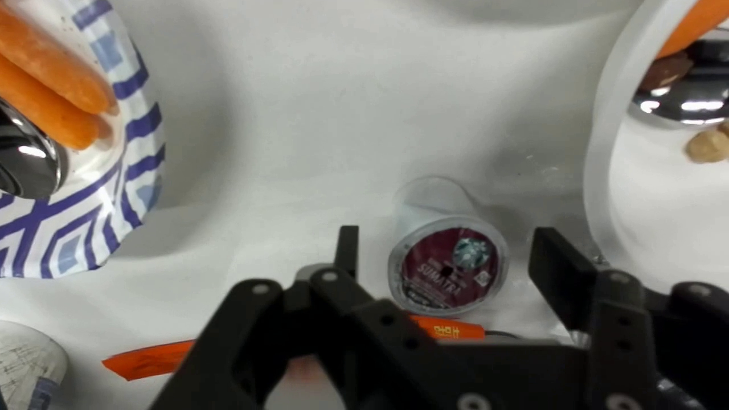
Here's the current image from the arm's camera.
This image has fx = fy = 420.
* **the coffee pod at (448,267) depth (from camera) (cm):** 16.1
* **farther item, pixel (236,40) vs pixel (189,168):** pixel (189,168)
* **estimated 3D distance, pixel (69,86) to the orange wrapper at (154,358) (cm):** 16.8
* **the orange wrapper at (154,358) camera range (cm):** 24.9
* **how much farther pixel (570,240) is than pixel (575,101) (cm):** 4.2
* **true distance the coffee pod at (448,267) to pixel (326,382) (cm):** 11.6
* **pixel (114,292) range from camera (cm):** 22.3
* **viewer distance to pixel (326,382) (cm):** 23.2
